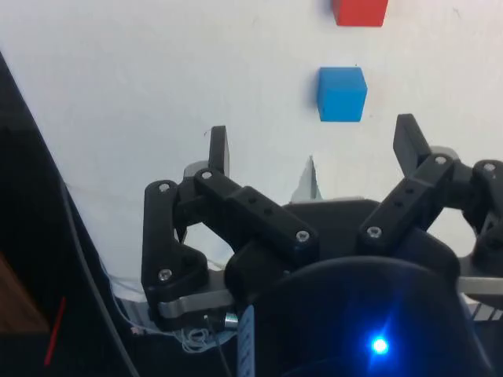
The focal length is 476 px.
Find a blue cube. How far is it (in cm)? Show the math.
Location: (342, 92)
Endpoints: (341, 67), (341, 122)
Apparent size = 122 - 67 = 55 px
Actual size: about 6.8 cm
Distance = focal length * actual size / apparent size = 476 * 6.8 / 55 = 58.9 cm
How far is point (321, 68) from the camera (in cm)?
59.3
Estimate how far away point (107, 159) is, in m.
0.700
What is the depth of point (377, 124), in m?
0.658
